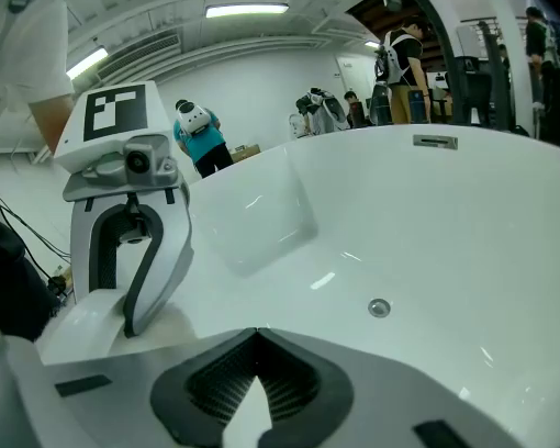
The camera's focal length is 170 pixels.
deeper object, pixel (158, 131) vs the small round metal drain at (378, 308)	The small round metal drain at (378, 308).
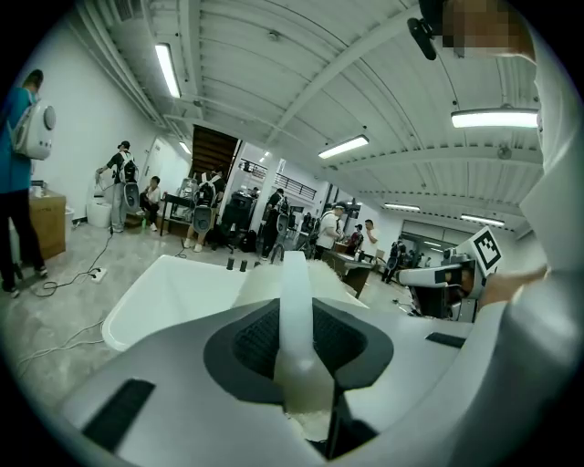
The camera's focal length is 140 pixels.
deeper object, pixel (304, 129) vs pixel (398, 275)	Pixel (304, 129).
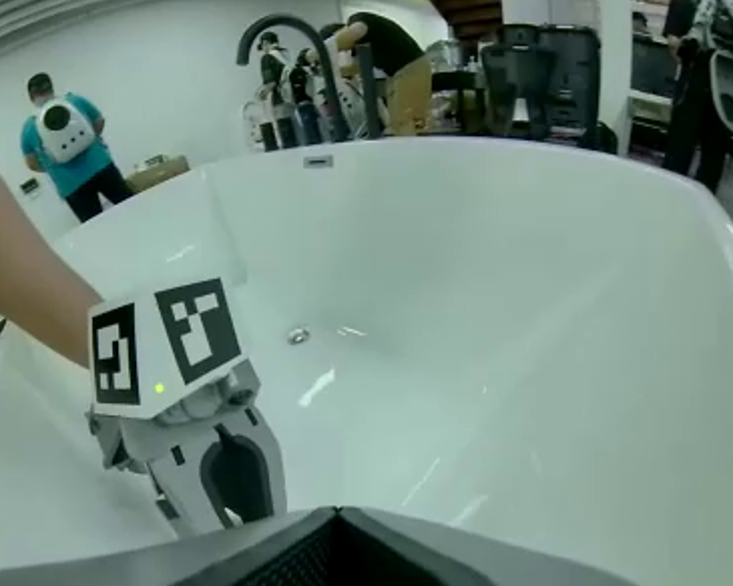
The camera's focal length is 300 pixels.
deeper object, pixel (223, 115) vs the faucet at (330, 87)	Pixel (223, 115).
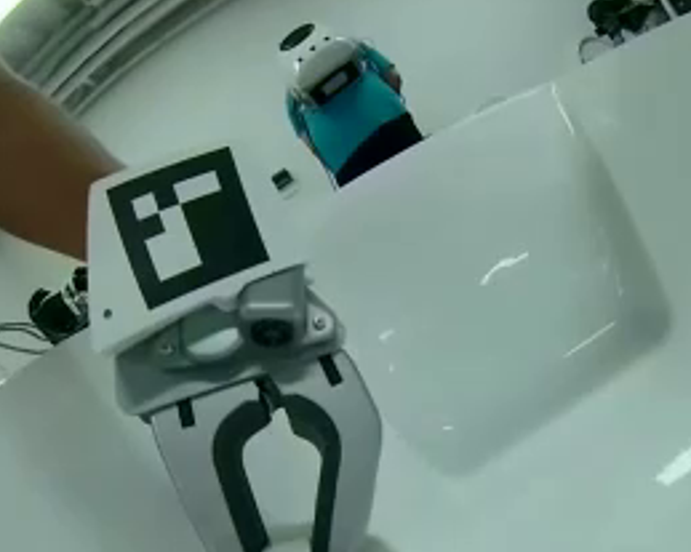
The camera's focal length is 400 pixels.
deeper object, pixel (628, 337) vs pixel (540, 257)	Pixel (540, 257).
